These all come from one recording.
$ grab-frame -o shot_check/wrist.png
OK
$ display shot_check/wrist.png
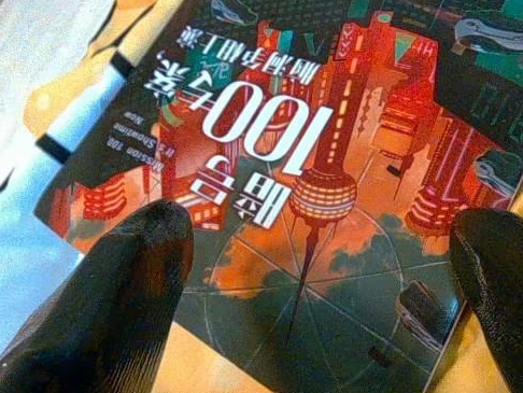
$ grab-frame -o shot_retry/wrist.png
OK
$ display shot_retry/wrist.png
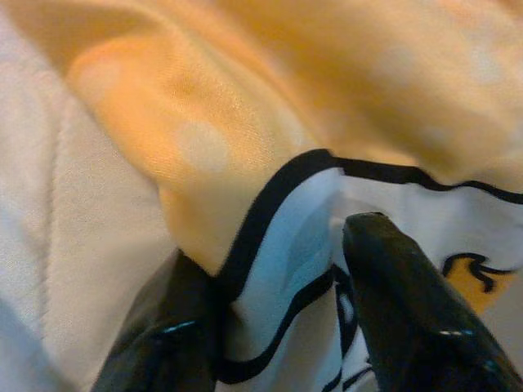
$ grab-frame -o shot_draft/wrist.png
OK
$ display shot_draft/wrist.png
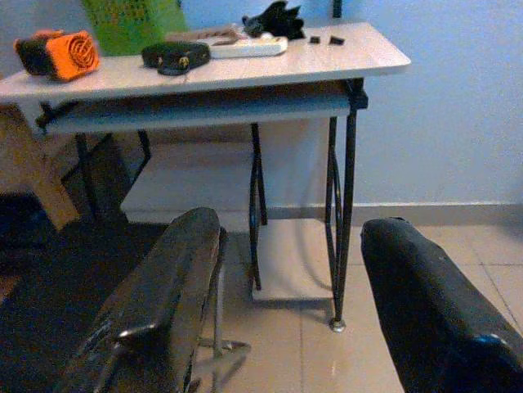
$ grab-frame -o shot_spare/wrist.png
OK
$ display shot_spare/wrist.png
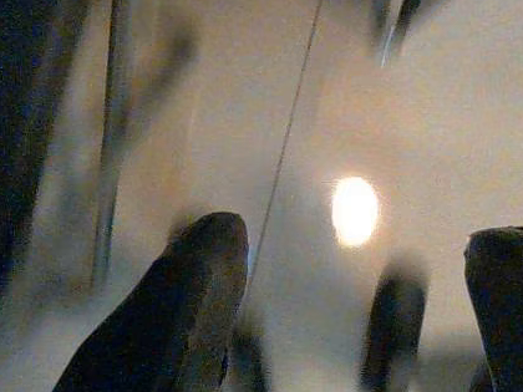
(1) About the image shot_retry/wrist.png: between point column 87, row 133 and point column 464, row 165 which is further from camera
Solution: Point column 464, row 165
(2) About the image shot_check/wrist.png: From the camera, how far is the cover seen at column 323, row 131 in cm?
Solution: 13.0 cm
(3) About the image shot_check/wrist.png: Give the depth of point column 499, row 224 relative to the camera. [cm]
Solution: 8.3 cm
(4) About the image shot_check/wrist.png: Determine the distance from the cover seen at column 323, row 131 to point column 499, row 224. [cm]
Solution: 6.0 cm
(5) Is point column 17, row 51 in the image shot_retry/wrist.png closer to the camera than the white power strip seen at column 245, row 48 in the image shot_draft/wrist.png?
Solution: Yes
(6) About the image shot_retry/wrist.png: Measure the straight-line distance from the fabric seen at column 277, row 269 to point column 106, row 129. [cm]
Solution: 5.1 cm
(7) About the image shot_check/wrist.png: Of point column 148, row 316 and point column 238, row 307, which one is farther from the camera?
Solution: Point column 238, row 307
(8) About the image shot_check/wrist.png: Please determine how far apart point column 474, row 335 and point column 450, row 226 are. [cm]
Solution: 2.6 cm
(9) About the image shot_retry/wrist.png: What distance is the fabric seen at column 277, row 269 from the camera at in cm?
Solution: 7.2 cm
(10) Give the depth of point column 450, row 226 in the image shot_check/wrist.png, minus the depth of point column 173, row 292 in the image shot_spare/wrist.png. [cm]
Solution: 3.3 cm
